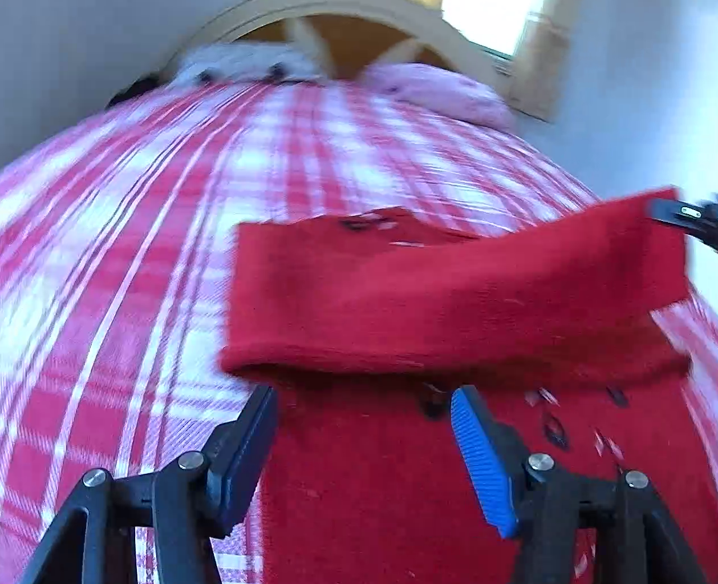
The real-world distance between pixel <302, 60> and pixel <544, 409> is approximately 55.0in.
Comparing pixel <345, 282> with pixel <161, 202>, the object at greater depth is pixel <161, 202>.
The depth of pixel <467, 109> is 47.5in.
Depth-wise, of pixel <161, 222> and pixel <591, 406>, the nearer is pixel <591, 406>.
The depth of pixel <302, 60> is 44.8in.
